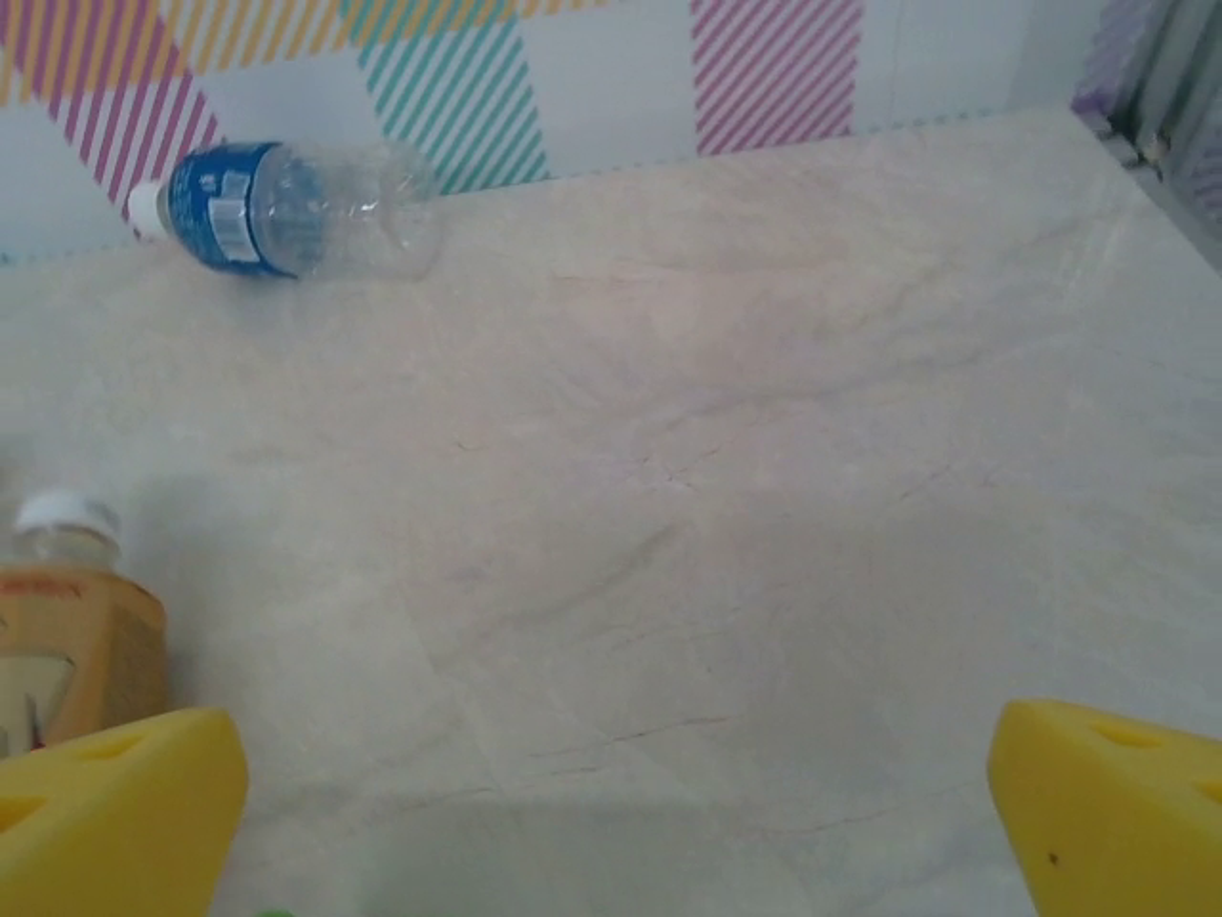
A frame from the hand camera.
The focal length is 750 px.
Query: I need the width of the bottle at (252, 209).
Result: About 2.5 inches across.
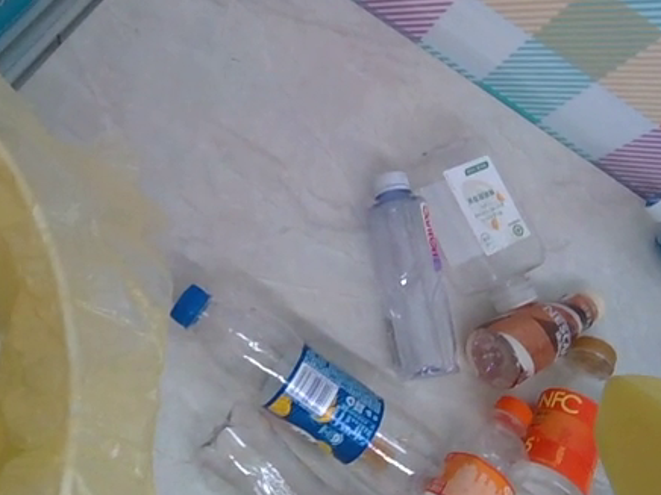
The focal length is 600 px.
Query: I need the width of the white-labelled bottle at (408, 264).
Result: About 2.1 inches across.
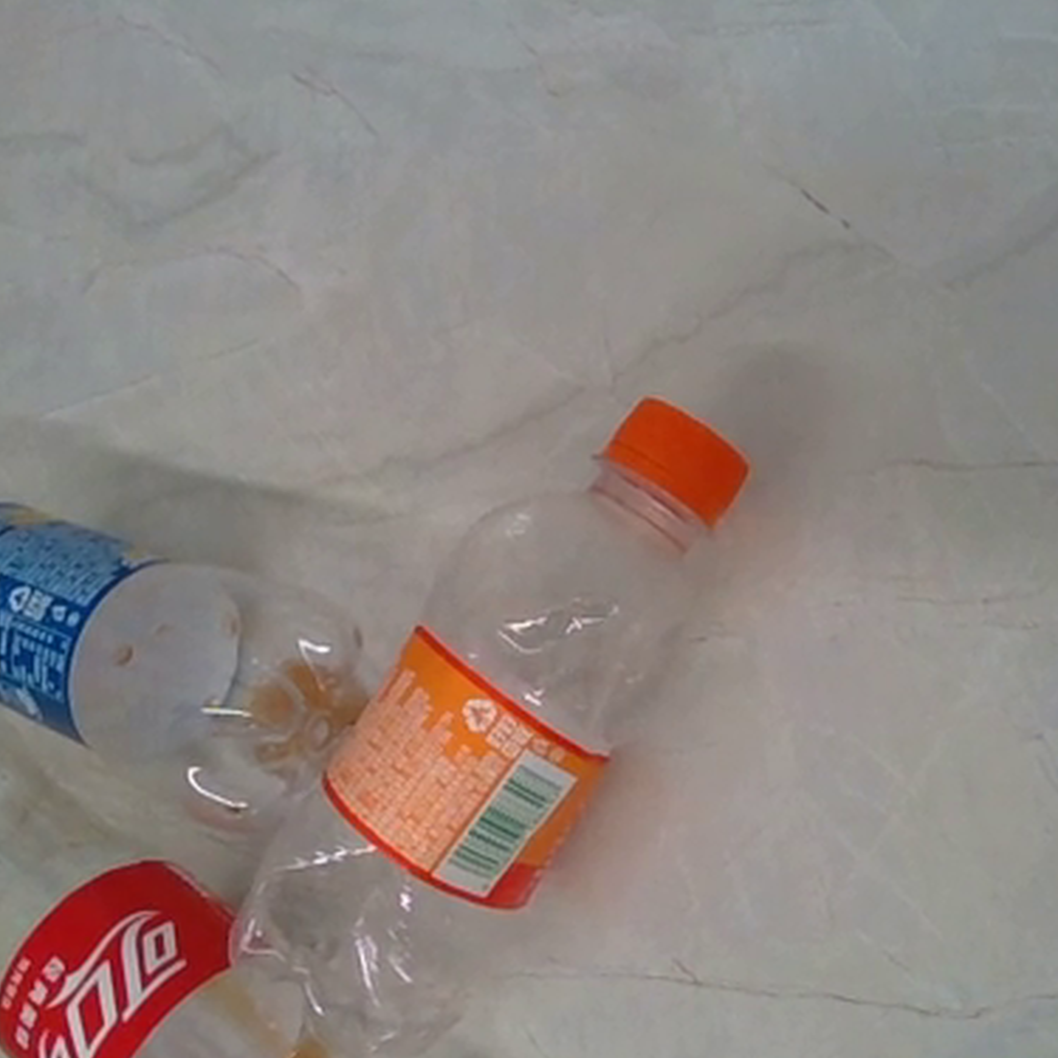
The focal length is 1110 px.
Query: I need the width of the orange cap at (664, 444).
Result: About 0.6 inches across.
